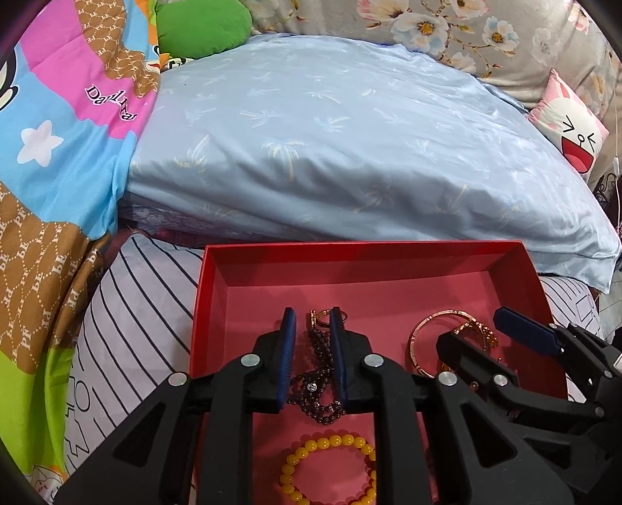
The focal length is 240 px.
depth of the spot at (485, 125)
Roughly 33.1 cm.

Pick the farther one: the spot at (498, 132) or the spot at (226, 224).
The spot at (498, 132).

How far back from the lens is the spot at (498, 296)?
Roughly 17.1 cm.

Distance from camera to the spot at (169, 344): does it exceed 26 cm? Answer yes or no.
No.

